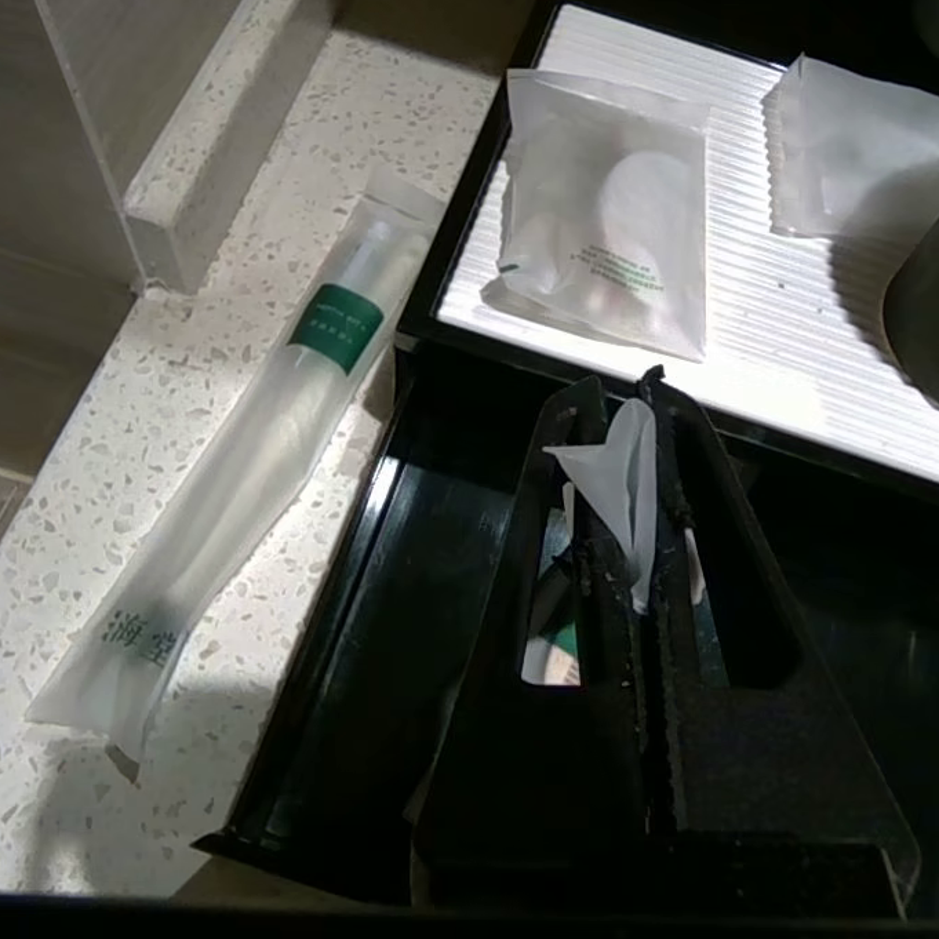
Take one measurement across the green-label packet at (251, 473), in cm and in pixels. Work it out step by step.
Physical size: about 21.2 cm
Opposite edges: (87, 728), (429, 198)
Size in pixels = sqrt((429 - 87)^2 + (728 - 198)^2) = 631 px
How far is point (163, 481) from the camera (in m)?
0.288
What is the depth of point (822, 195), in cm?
28.8
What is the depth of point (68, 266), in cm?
31.2
